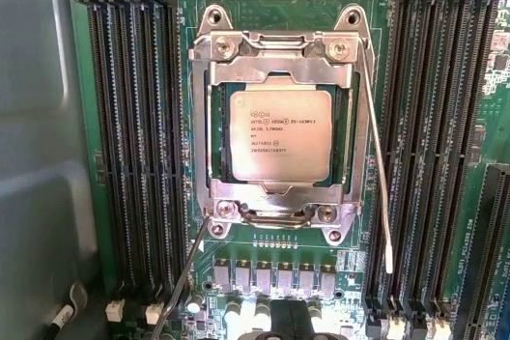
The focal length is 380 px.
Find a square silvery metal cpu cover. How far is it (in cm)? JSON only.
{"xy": [281, 59], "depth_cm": 15.2}
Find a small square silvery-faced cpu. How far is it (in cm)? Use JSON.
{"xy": [281, 135], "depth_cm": 15.9}
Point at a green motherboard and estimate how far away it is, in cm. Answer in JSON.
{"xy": [277, 14], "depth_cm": 15.3}
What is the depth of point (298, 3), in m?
0.151
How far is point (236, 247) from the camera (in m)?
0.186
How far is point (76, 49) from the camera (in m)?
0.163
